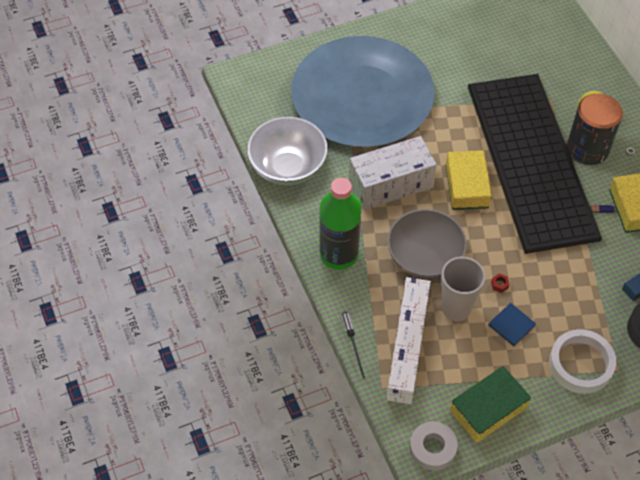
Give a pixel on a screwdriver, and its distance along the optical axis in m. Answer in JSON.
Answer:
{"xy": [351, 334], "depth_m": 1.798}

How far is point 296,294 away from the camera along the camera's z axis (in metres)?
2.673

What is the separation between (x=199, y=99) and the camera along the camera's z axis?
2983mm

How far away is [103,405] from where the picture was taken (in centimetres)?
252.1

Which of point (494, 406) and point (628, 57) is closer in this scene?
point (494, 406)

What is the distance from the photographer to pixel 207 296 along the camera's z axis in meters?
2.669

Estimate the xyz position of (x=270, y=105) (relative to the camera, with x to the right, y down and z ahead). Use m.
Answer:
(-0.088, -0.238, 2.057)

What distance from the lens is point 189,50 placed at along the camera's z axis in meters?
3.073

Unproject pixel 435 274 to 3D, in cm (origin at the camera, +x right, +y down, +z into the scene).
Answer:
(18.1, 5.4, 182.5)

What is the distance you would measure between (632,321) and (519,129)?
16.08 inches

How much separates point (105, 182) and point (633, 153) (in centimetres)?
135.9

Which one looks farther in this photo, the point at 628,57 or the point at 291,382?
the point at 291,382

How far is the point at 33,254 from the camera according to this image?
8.951ft

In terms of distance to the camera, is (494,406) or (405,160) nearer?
(494,406)

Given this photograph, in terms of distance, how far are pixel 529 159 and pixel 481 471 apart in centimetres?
55.9

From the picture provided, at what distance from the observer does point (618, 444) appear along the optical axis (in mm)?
2477

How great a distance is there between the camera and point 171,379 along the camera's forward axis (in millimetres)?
2555

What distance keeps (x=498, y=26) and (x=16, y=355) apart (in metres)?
1.274
